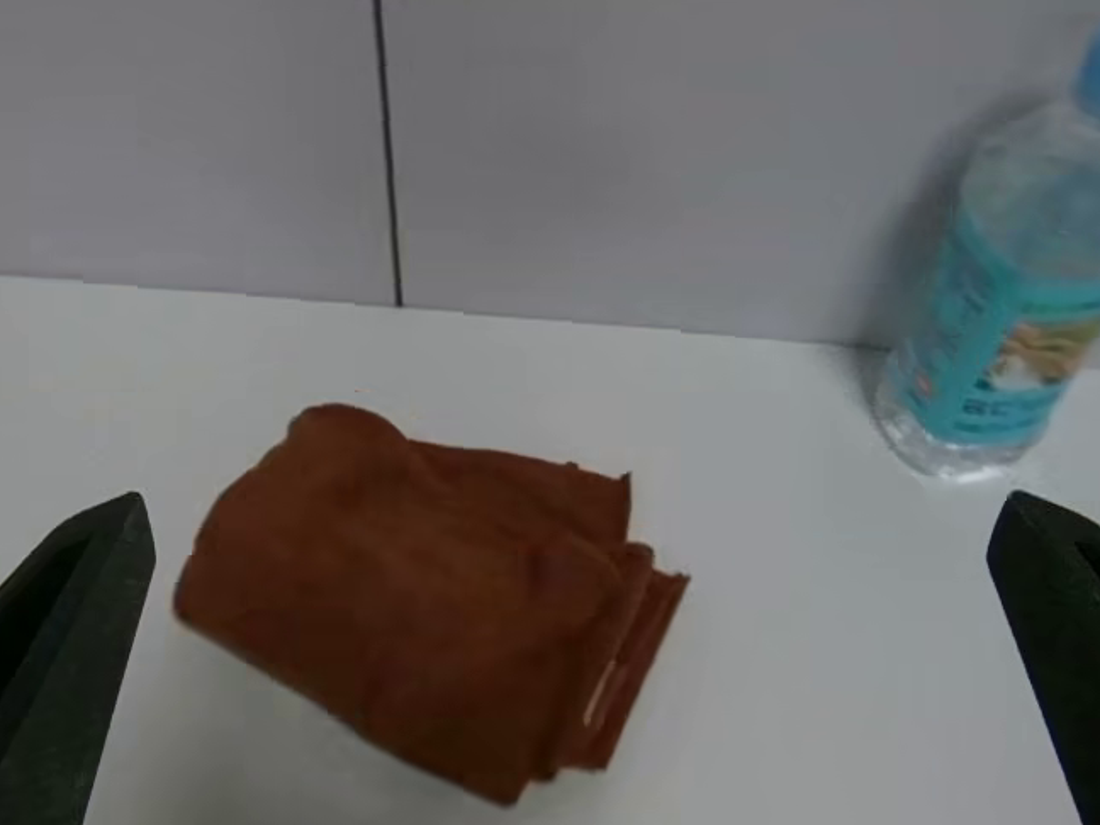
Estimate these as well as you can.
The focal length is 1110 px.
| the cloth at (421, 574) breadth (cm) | 16.3 |
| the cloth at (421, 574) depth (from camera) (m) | 0.379 |
